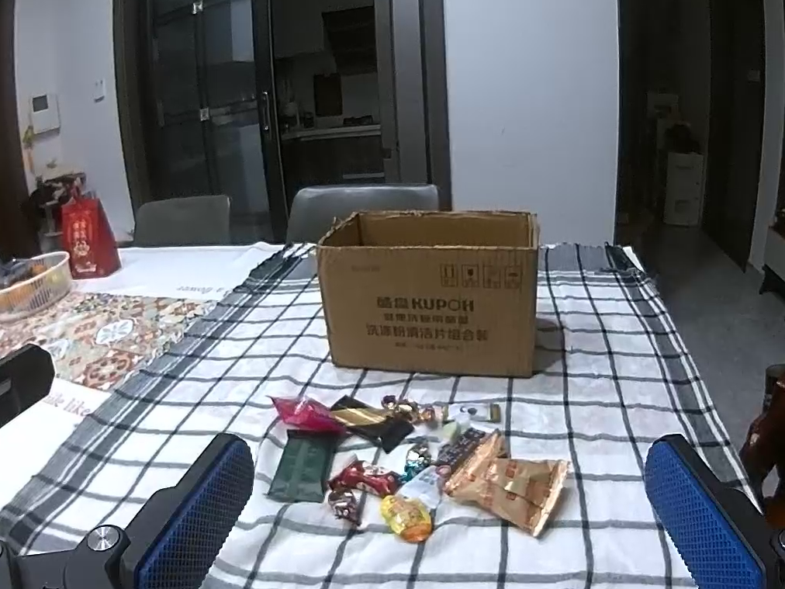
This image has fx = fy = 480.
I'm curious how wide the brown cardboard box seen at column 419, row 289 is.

about 22.7cm

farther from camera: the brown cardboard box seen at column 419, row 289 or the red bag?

the red bag

